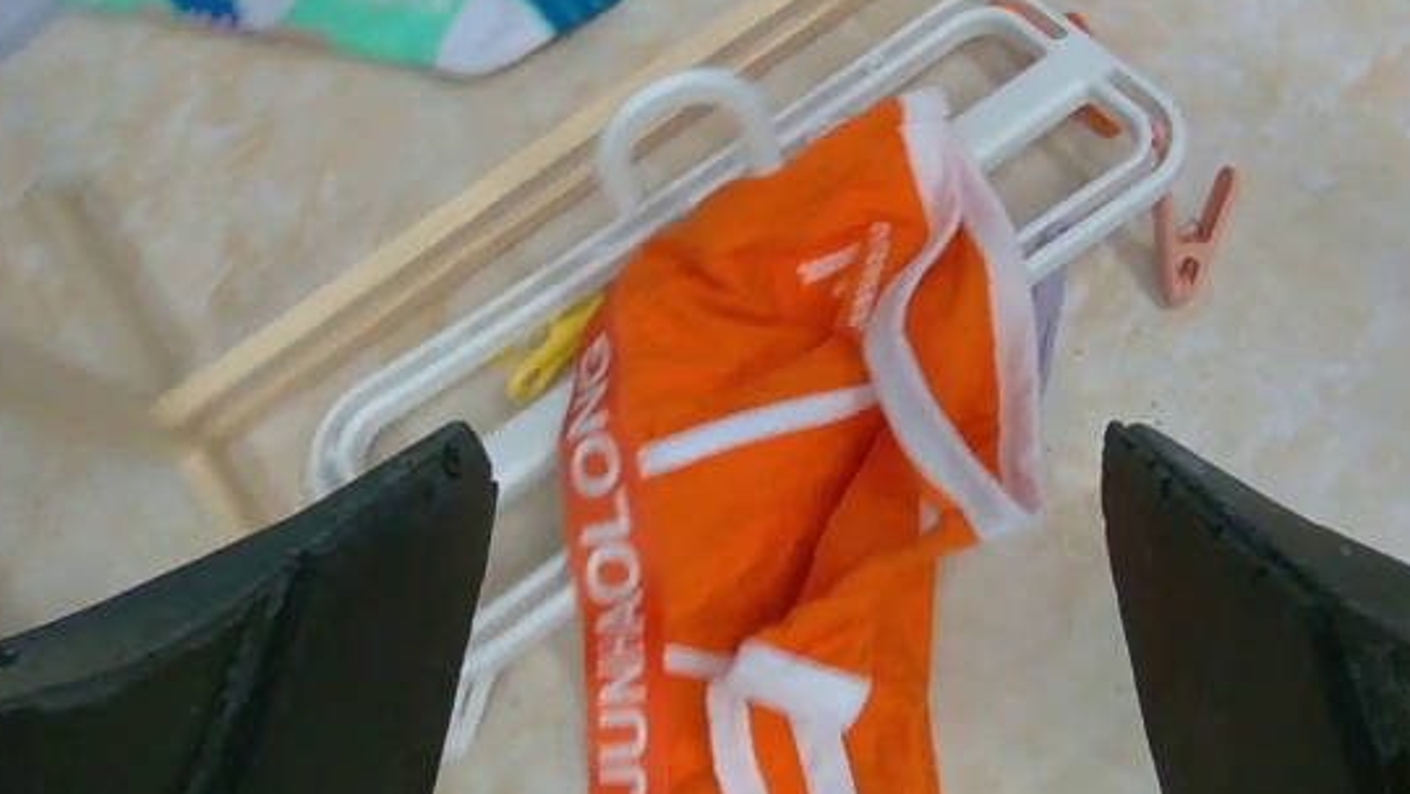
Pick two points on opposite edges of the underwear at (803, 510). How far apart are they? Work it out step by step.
True span: about 15.7 cm
Edges: (562, 496), (1026, 523)
Span in the image = sqrt((1026 - 562)^2 + (523 - 496)^2) = 465 px
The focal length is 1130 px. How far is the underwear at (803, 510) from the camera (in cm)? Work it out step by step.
Depth = focal length * true span / span in the image = 1130 * 15.7 / 465 = 38.2 cm
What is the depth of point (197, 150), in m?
0.512
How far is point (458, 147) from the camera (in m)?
0.507
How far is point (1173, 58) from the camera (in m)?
0.506
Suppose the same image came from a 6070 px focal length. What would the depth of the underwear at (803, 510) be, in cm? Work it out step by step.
Depth = focal length * true span / span in the image = 6070 * 15.7 / 465 = 204.9 cm
